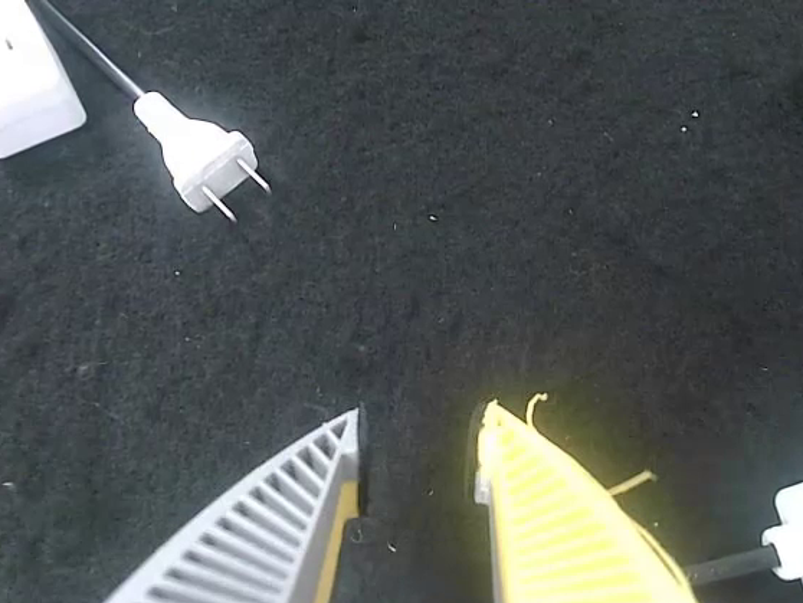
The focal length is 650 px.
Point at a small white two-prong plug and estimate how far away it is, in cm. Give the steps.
Position in the image: (209, 159)
Opposite edges: (168, 169), (237, 132)
Size in the image = sqrt((237 - 168)^2 + (169 - 132)^2) = 78 px
True size: about 2.2 cm
Distance = focal length * true size / size in the image = 650 * 2.2 / 78 = 18.3 cm
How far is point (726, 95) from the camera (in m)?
0.219
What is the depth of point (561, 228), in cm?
19.8
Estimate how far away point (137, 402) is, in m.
0.176
